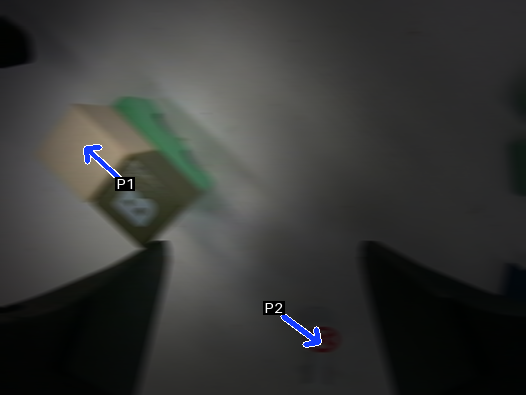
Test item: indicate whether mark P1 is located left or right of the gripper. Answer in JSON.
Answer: {"answer": "left"}
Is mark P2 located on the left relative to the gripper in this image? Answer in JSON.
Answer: {"answer": false}
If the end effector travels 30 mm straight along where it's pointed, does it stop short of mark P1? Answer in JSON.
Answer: {"answer": false}
